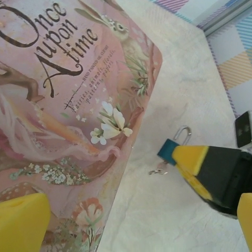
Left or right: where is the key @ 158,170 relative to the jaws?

right

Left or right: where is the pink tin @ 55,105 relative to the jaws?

left

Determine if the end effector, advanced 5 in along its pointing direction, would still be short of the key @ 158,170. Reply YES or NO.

YES

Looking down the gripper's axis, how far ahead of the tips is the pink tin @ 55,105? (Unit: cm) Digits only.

5.1

